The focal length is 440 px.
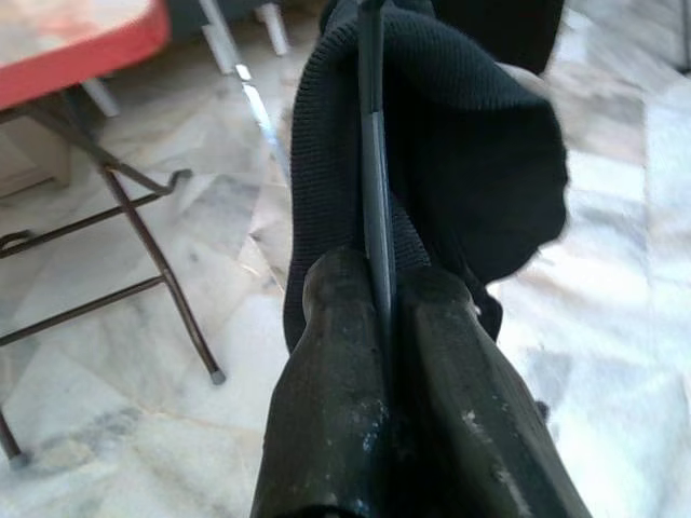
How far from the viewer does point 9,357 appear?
987 mm

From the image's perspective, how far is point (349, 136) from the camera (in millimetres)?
98

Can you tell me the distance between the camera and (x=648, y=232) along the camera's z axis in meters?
0.929

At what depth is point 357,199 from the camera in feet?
0.335

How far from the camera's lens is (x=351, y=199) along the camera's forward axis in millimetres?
102

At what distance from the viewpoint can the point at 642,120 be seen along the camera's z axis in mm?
1088

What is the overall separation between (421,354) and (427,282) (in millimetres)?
18

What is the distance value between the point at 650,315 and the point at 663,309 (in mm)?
30

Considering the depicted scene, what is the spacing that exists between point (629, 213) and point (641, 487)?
1.814 ft

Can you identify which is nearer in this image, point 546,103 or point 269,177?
point 546,103

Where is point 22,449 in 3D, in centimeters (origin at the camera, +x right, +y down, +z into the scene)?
(-65.3, 38.2, 86.9)

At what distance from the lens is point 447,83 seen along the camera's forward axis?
98 millimetres

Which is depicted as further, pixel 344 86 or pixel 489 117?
pixel 489 117

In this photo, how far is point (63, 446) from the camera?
2.820ft

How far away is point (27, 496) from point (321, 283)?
1.050 m

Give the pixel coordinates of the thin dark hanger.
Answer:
(371, 139)

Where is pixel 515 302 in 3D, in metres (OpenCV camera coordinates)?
(0.334, 0.092, 0.888)

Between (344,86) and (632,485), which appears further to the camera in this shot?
(632,485)
